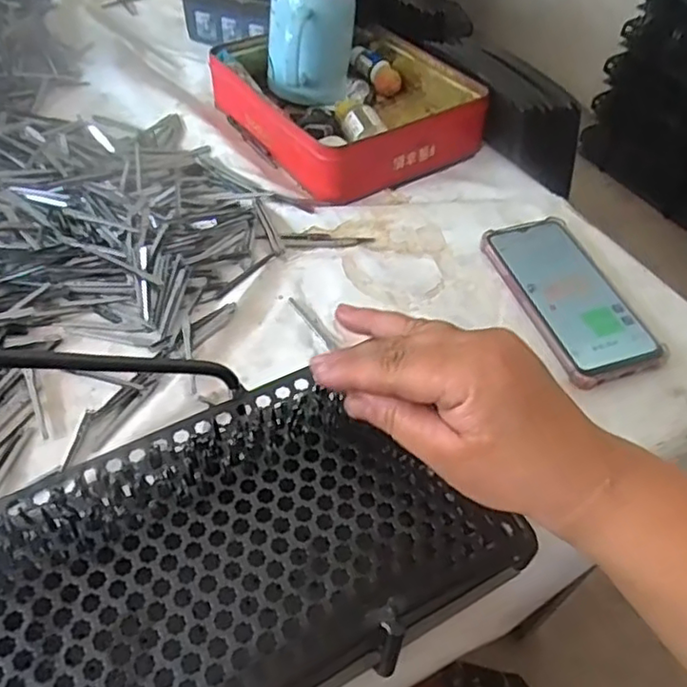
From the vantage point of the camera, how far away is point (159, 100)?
2.224 ft

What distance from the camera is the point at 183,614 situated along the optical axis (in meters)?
0.282

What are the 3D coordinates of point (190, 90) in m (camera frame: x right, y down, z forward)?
(-0.170, -0.281, 0.718)

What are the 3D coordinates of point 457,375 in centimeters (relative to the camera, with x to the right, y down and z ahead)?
(5.0, 1.4, 28.3)

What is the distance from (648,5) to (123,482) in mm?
1422

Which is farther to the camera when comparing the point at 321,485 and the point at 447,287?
the point at 447,287

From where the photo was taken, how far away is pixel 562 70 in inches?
69.67

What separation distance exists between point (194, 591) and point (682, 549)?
0.700 ft

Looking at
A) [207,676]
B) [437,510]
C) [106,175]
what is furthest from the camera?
[106,175]

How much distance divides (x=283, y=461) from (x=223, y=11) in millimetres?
635

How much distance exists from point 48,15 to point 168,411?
0.612 m

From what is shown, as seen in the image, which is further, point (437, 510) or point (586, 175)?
point (586, 175)

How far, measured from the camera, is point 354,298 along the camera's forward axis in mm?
513

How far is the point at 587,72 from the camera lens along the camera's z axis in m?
1.711

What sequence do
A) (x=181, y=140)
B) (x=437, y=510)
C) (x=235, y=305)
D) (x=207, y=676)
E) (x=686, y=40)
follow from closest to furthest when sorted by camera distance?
(x=207, y=676), (x=437, y=510), (x=235, y=305), (x=181, y=140), (x=686, y=40)

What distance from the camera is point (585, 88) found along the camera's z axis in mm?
1738

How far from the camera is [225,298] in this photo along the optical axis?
19.81 inches

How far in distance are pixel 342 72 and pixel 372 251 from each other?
0.254 metres

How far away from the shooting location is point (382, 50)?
0.734 metres

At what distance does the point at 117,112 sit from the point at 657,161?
48.75 inches

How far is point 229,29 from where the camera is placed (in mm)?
776

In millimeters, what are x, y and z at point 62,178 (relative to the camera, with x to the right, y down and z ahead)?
(-241, -142, 555)

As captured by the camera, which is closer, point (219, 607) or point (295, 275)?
point (219, 607)
